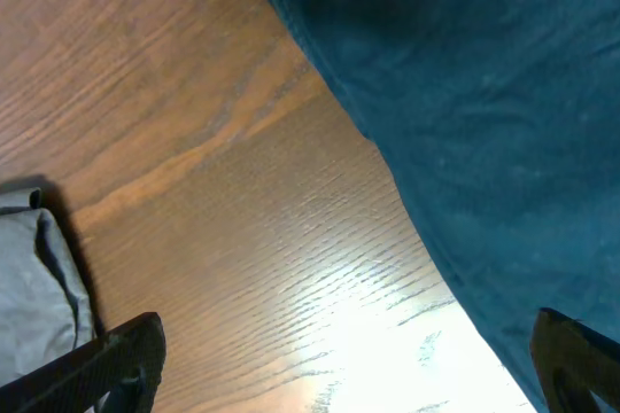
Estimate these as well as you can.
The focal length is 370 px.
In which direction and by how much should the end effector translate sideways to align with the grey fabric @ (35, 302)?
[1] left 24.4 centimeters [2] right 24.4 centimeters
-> 1
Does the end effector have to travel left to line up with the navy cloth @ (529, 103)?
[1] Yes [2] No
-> 2
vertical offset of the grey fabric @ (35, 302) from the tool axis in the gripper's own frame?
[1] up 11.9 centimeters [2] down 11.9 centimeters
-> 2
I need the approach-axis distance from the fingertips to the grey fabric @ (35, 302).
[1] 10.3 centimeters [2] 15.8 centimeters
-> 2
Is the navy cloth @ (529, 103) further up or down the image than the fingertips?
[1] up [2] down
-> 1
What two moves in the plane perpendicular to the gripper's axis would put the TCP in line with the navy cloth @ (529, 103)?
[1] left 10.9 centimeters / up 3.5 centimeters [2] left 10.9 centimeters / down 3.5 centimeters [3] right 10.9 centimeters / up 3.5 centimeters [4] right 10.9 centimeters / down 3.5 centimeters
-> 3
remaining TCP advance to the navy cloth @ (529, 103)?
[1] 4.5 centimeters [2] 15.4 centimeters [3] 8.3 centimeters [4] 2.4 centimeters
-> 2
